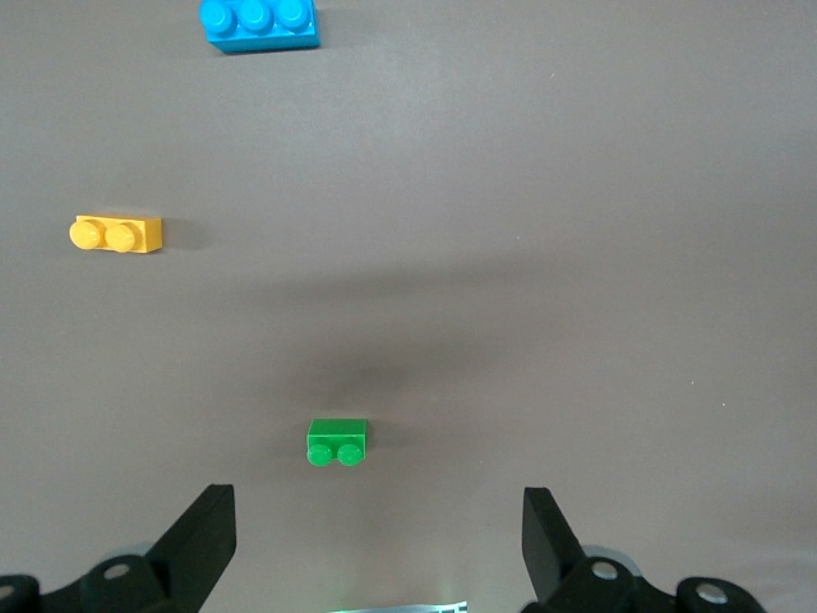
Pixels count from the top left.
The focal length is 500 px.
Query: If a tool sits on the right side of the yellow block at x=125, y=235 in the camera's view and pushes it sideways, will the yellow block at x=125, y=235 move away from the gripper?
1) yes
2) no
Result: 1) yes
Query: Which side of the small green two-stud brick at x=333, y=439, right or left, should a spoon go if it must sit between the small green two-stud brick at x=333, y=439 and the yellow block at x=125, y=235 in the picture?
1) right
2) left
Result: 2) left
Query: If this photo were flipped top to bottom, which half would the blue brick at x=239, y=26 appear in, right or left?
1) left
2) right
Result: 1) left
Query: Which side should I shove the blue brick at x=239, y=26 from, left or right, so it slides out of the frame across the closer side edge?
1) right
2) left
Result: 1) right
